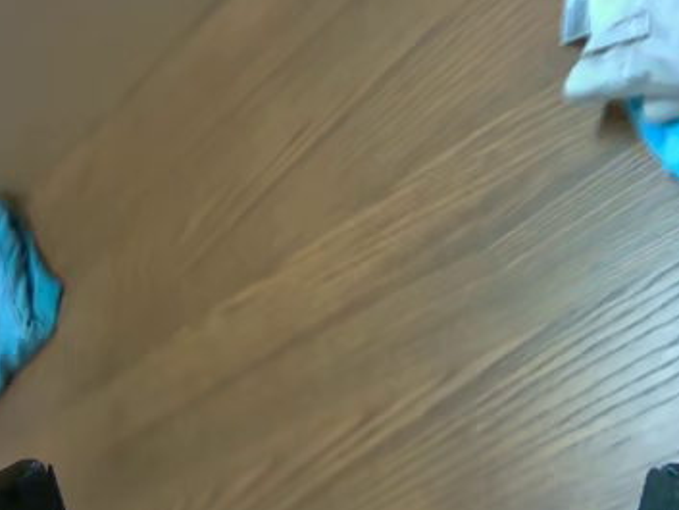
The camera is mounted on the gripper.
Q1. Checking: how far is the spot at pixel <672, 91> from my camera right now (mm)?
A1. 348mm

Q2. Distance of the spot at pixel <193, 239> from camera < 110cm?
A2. yep

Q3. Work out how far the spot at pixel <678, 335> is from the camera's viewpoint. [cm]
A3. 36.8cm

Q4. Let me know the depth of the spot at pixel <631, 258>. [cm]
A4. 39.6cm

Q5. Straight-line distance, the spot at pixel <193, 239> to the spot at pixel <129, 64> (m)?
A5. 0.287m

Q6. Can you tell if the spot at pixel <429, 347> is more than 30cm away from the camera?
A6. yep

